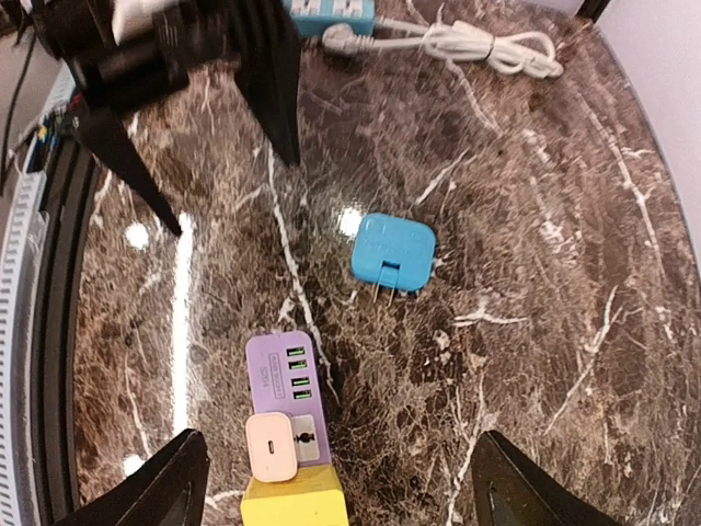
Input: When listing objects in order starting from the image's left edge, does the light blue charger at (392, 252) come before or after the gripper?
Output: After
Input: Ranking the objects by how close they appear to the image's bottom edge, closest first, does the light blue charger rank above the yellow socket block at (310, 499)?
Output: No
